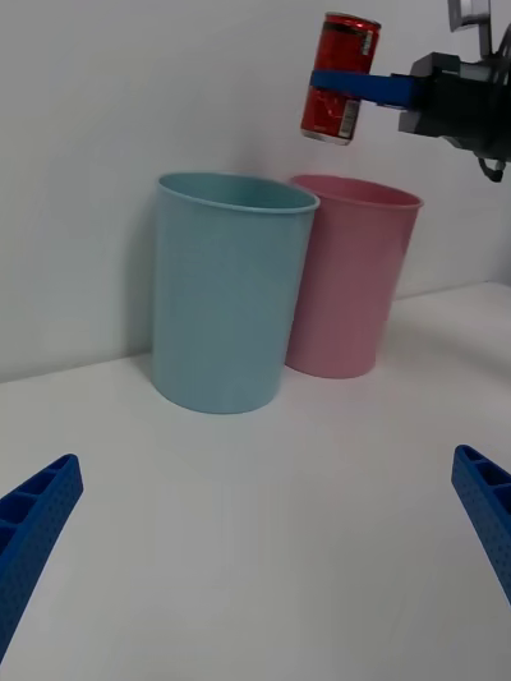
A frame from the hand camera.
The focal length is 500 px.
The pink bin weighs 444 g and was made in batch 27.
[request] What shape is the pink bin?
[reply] It is a round, open-topped shape that tapers toward the bottom.
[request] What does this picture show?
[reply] A robot gripper holds a red can in the air near a light blue bin and a pink bin standing on a white surface against a white wall.
[request] Assess if the blue bin at <229, 291> is at a larger distance from the camera than the surface at <73, 608>. Answer in JSON.
[reply] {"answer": true}
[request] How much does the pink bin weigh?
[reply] The pink bin weighs 444 g.
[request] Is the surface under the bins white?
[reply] Yes, the surface under the bins is white.
[request] what's the real distance the surface at <243, 0> to the blue bin at <229, 291>
(Unit: meters) Answer in JSON.
[reply] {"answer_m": 0.315}
[request] Along the viewing direction, how far away is the surface at <429, 405>? (Unit: meters) Answer in JSON.
[reply] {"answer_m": 0.565}
